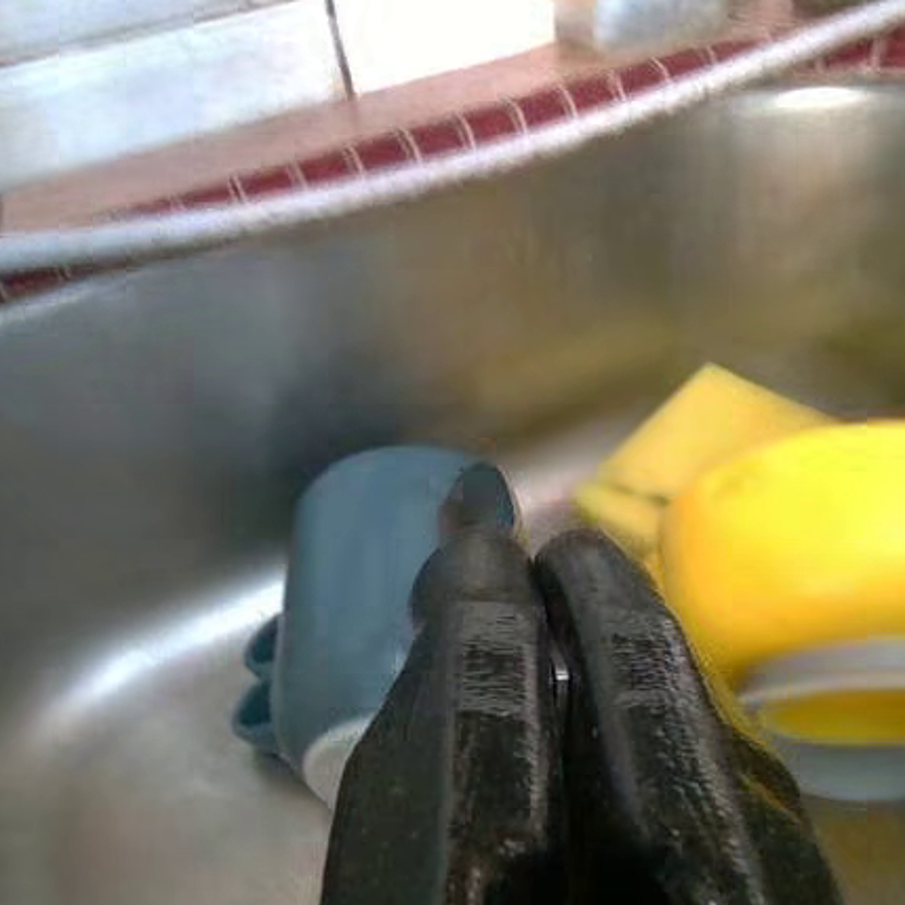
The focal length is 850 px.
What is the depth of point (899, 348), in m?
0.31
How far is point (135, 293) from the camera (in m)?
0.25
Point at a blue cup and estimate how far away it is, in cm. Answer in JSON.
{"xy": [325, 661], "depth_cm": 23.0}
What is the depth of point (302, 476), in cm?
30.2
